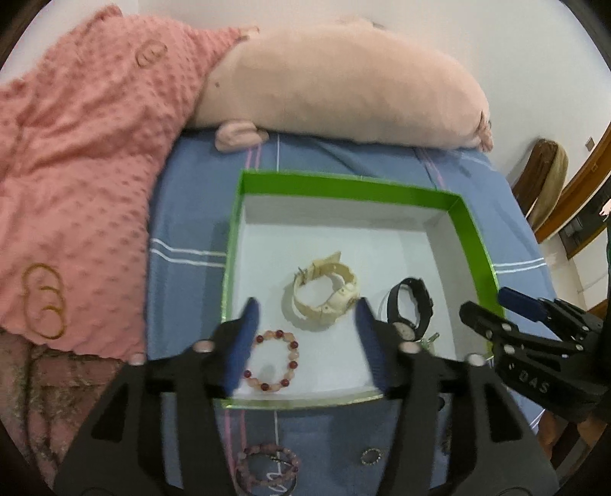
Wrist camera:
How wide is the cream watch at (338, 303) from the gripper's point of view? Answer: roughly 6.6 centimetres
how far away is the long pink plush pillow at (355, 81) from the camera in this shot Answer: Maybe 29.4 centimetres.
Estimate how far from the lens the cream watch at (338, 303) is. Answer: That's 19.7 centimetres.
